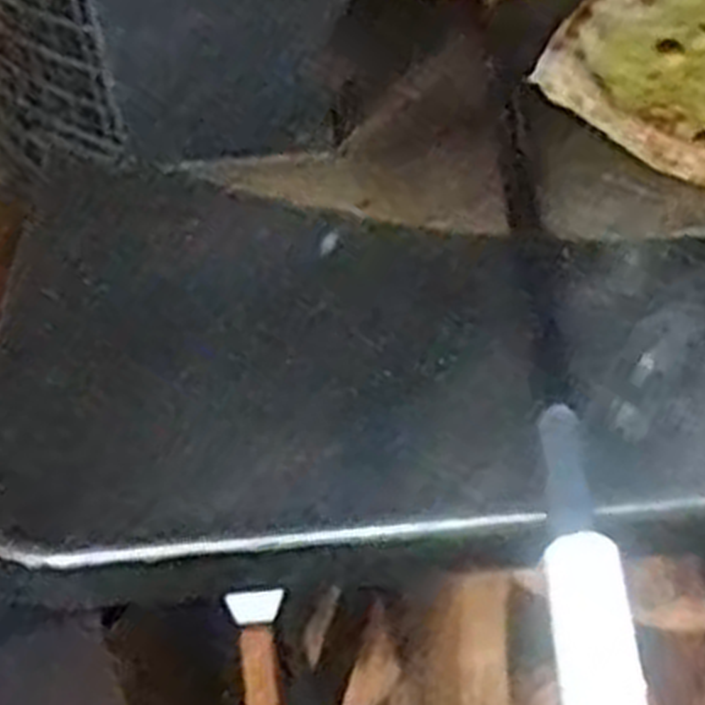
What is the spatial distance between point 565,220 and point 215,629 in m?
0.54

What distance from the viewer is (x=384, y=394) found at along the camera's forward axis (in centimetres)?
64.2

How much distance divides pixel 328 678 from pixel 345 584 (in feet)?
0.27

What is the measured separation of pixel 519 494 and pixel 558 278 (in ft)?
0.50

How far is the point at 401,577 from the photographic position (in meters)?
1.20

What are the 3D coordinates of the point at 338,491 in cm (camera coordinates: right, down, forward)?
(-0.6, 6.2, 60.0)

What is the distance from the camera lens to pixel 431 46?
2.904 feet

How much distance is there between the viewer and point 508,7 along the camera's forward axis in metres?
0.91

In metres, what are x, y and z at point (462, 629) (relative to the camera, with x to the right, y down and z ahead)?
(0.099, 0.246, 1.183)

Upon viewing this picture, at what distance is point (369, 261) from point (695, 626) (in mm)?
526

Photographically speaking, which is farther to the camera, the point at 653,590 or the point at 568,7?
the point at 653,590

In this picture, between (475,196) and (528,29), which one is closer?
(475,196)

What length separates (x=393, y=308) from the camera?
0.69 meters

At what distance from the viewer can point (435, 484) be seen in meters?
0.60

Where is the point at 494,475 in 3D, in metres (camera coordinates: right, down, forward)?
(0.065, 0.056, 0.599)

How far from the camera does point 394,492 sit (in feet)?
1.97

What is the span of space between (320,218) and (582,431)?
8.88 inches

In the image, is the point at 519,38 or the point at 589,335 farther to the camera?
the point at 519,38

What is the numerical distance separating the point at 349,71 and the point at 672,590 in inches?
20.23

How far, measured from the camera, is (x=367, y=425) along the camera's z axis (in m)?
0.63

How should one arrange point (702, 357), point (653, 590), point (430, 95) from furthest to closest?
point (653, 590), point (430, 95), point (702, 357)

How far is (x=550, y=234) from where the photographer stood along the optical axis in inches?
28.62

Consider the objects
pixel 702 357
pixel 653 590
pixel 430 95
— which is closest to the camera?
pixel 702 357
